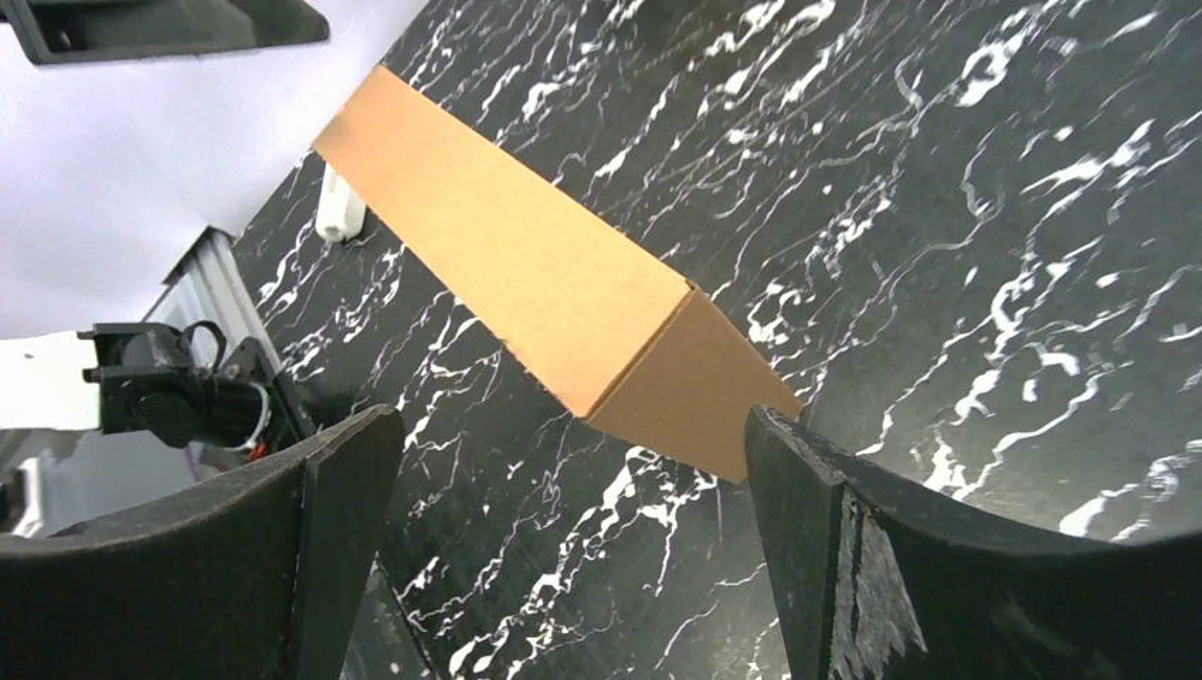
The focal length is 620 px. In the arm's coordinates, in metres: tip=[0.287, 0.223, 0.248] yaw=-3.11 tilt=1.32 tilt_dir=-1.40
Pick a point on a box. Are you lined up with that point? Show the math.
Box: at (607, 325)
Where the gripper would land if it went straight down: (788, 524)
Gap right in the picture ≈ -0.015 m
Gap up in the picture ≈ 0.051 m
Picture right, in the arm's axes = (cos(yaw), sin(yaw)) = (cos(-3.11), sin(-3.11)) = (-1.000, -0.032)
Picture up, in the arm's axes = (-sin(yaw), cos(yaw)) = (0.032, -1.000)
Move = gap right × picture right + gap up × picture up = -0.015 × (-1.000, -0.032) + 0.051 × (0.032, -1.000) = (0.017, -0.051) m
New position = tip + move = (0.287, 0.223) + (0.017, -0.051) = (0.304, 0.172) m
Length of the move = √(0.017² + (-0.051)²) = 0.054 m
Lined up (within 0.02 m)? 0.054 ≥ 0.02, so no
